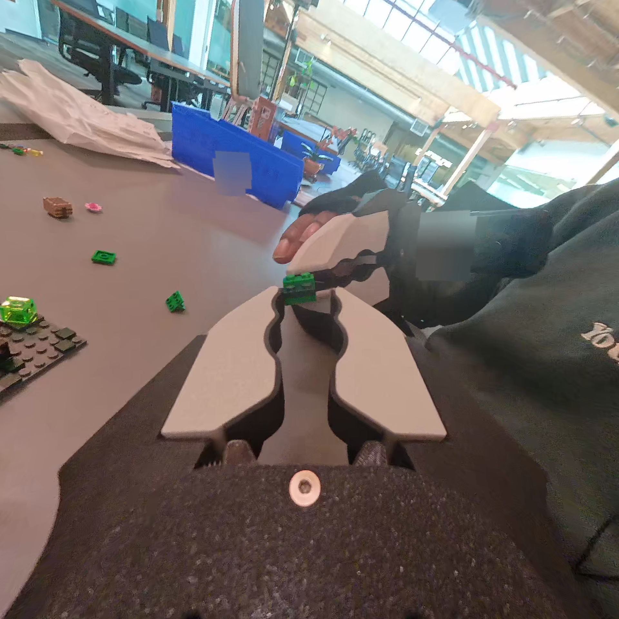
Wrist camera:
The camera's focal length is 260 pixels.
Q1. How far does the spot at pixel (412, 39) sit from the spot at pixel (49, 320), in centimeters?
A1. 736.0cm

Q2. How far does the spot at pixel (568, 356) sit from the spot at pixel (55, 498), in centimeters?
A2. 33.6cm

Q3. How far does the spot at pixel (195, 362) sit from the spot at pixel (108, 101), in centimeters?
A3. 361.5cm

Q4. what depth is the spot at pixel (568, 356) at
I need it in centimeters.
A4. 19.9cm

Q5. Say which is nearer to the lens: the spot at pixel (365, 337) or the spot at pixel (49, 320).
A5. the spot at pixel (365, 337)

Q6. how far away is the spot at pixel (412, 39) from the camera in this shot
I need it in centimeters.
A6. 496.3cm

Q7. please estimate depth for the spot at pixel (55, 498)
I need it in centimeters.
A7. 12.6cm

